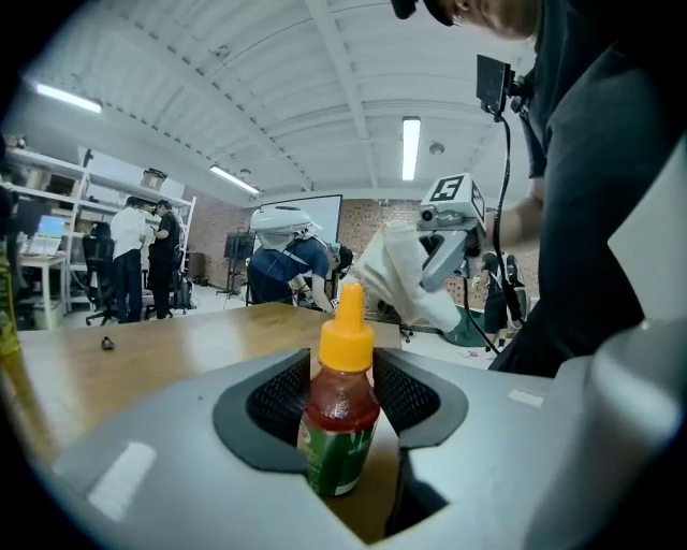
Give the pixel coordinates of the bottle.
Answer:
[341,413]

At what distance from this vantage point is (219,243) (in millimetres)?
4194

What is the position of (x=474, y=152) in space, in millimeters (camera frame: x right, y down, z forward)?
(2058, -1876, 1757)

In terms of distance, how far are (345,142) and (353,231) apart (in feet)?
5.399

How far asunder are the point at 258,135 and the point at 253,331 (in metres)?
2.847

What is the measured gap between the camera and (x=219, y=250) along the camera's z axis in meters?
4.167

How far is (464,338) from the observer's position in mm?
2037

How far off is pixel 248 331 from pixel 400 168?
3334 mm

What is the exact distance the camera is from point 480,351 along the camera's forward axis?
1.819 metres

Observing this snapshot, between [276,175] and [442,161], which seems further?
[276,175]

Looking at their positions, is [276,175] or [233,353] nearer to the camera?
[233,353]

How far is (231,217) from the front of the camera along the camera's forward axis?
4168 mm

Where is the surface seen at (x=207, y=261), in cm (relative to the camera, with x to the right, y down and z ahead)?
(-431.1, -33.3, 429.4)

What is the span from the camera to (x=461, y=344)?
2.061 meters

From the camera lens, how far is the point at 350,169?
9.414 feet

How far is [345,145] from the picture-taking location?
2241mm

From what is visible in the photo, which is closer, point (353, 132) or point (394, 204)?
point (353, 132)

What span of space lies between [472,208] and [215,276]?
5.649 meters
